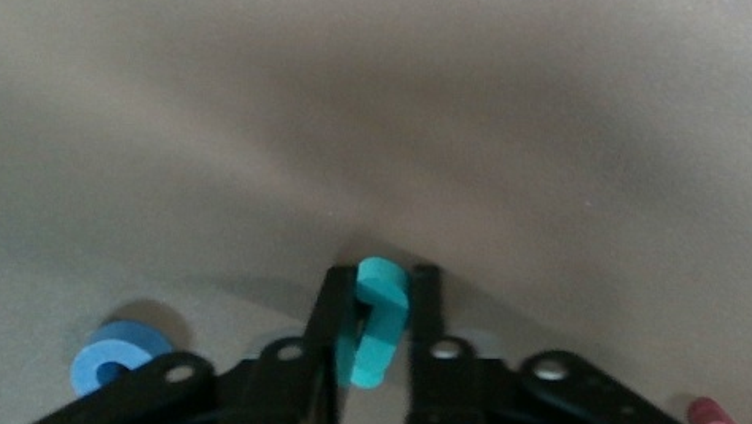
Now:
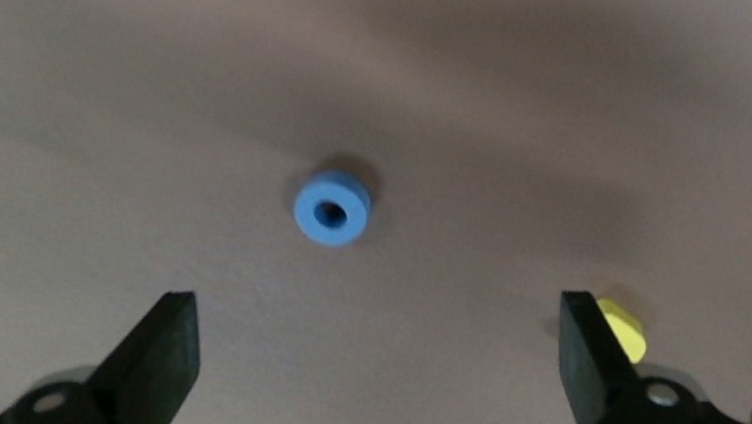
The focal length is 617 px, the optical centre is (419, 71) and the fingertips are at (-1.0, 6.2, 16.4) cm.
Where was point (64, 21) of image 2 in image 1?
out of view
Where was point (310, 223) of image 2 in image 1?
[89, 386]
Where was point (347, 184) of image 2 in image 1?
[142, 340]
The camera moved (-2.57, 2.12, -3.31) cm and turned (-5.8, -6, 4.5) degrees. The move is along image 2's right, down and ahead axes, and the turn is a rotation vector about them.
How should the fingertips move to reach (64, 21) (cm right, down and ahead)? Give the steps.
In image 1: out of view, so can't triangulate
Estimated depth: about 19.9 cm
Right of the camera: about -11.6 cm
Down from the camera: about -1.6 cm
From the fingertips = (right, down, depth) - fingertips = (-11.6, -1.6, 19.9) - (-1.0, 6.2, 16.4) = (-10.6, -7.8, 3.5) cm
Between the fingers? no
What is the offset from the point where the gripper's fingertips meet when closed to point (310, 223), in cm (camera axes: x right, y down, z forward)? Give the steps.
In image 1: (89, 386)
Lens distortion: small
Corrected for the turn = (89, 386) rotated by (5.8, 6, -4.5) degrees = (201, 319)
Parallax in x = 201 - 310 = -109 px
Pixels from centre = 201 - 419 = -218 px
Depth = (focal length * move right - pixels from centre * move ahead) / parallax = (617 * (-2.57) - (-218) * (-3.31)) / (-109) = (-1585.69 - 721.58) / (-109) = -2307.27 / (-109) = 21.2 cm
Right of the camera = (x - centre x) * depth / focal length = (310 - 419) * 21.2 / 617 = -3.7 cm
Down from the camera = (y - centre y) * depth / focal length = (223 - 71) * 21.2 / 617 = 5.2 cm
From the fingertips = (right, down, depth) - fingertips = (-3.7, 5.2, 21.2) - (-1.0, 6.2, 16.4) = (-2.7, -1.0, 4.8) cm
Between the fingers? no
